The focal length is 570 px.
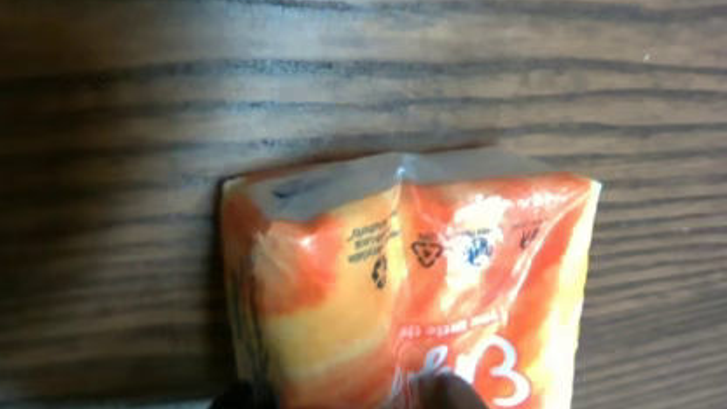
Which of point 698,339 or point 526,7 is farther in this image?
point 698,339

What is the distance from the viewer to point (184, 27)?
3.13 inches

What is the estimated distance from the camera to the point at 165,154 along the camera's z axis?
84 millimetres

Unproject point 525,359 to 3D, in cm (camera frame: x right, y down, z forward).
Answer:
(2.4, 2.4, 8.7)

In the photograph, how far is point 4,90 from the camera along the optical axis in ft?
0.241

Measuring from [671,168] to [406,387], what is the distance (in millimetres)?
81

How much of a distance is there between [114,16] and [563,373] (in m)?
0.085

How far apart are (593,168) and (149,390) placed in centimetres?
9.4

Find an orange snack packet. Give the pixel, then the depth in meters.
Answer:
(458,294), 0.081 meters

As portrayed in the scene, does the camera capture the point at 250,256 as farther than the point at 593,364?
No

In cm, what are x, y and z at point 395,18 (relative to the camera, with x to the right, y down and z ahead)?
(0.5, -3.0, 9.1)

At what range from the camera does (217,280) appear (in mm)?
93

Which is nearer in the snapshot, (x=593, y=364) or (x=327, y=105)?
(x=327, y=105)

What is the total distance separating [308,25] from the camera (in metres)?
0.086

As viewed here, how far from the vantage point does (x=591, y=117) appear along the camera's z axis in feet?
0.368

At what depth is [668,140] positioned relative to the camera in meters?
0.121

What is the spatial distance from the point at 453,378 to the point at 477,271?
0.052ft

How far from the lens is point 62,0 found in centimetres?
7.3
